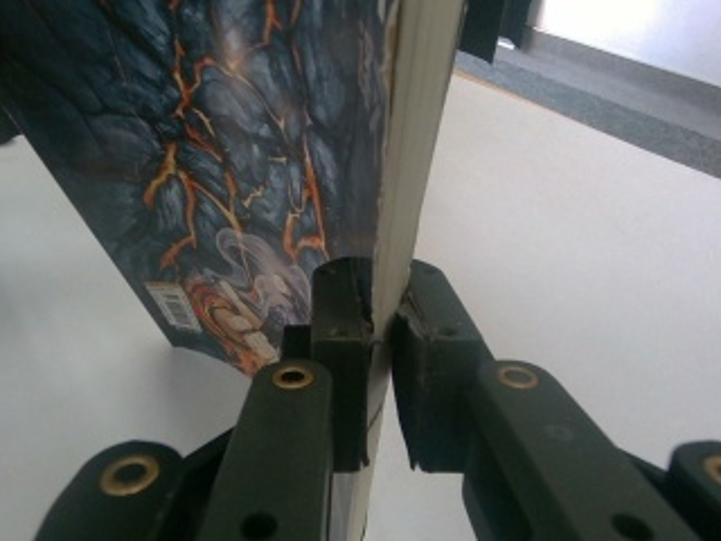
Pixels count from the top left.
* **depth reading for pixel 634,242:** 324 millimetres.
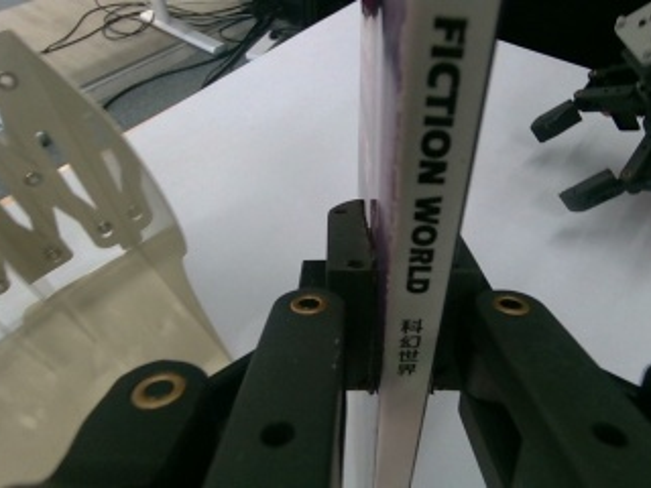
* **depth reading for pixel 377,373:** 86 millimetres.
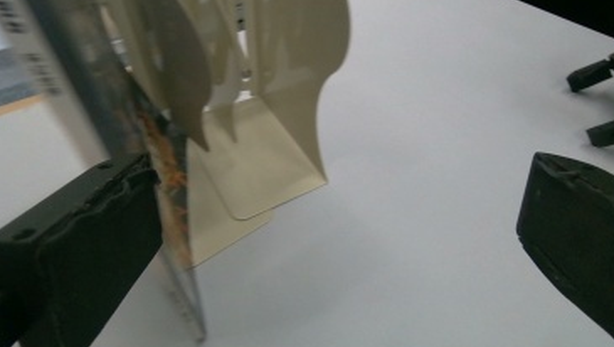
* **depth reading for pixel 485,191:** 313 millimetres.
